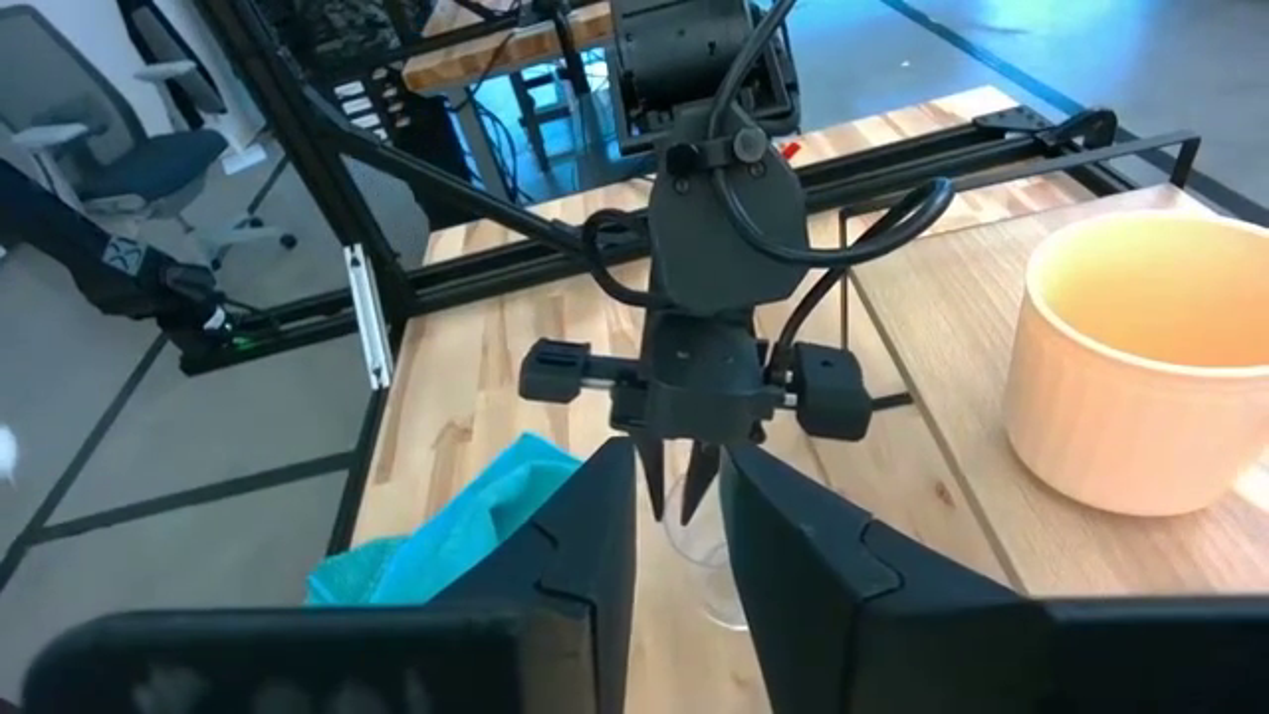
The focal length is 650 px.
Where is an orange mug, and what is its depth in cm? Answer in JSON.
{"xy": [1139, 369], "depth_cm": 19.9}
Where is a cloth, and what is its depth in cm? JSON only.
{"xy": [393, 572], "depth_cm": 44.9}
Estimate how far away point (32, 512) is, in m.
2.006
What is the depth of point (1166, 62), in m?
2.412
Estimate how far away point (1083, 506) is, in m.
0.257
